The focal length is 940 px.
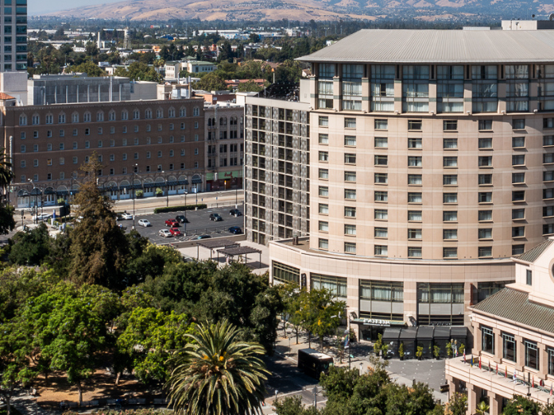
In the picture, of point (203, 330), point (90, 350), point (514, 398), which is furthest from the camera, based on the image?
point (90, 350)

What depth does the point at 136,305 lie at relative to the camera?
78.9 meters

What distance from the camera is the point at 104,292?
78868 mm

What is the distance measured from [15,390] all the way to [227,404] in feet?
117

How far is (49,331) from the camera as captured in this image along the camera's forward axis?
2828 inches

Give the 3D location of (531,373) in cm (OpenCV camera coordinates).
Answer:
(1782, 1164, 6571)

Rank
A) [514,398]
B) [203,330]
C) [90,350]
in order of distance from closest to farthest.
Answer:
[203,330] → [514,398] → [90,350]

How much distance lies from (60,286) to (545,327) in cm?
4009

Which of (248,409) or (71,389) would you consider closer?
(248,409)

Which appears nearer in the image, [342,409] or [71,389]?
[342,409]

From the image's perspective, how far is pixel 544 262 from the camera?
67058 mm

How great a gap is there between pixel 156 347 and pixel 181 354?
392 centimetres

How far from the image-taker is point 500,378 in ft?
217

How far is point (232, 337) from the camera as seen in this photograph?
53.8 metres

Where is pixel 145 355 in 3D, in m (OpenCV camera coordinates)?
(-10.21, 11.51, 73.22)

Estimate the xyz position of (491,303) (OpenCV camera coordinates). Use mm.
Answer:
(15992, 7167, 69899)

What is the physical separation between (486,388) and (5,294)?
39926mm

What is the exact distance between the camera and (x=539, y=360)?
64951mm

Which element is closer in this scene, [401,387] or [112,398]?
[401,387]

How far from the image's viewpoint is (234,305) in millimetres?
79667

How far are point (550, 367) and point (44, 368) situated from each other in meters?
37.5

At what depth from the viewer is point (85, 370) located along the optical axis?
7200 centimetres

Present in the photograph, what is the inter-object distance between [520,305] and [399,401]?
18.4 m
